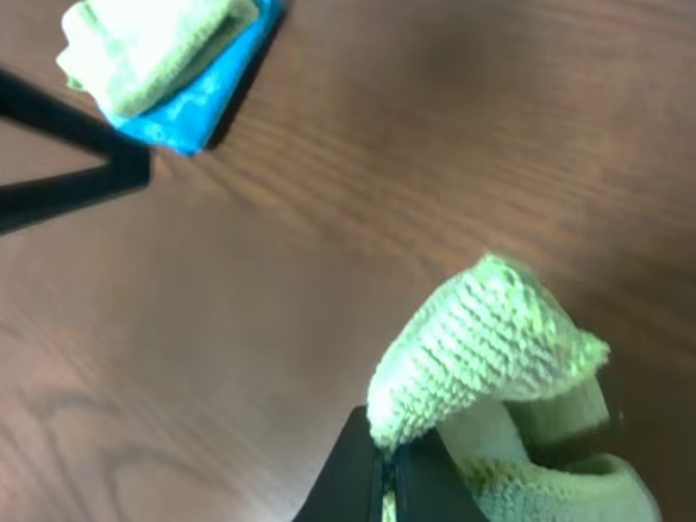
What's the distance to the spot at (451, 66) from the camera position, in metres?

About 0.378 metres

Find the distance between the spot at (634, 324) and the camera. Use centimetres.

About 28.6 centimetres

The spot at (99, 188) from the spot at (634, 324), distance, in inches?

About 10.4 inches

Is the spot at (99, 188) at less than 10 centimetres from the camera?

No

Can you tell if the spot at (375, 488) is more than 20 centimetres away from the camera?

No

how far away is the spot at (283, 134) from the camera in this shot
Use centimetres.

About 43.1 centimetres

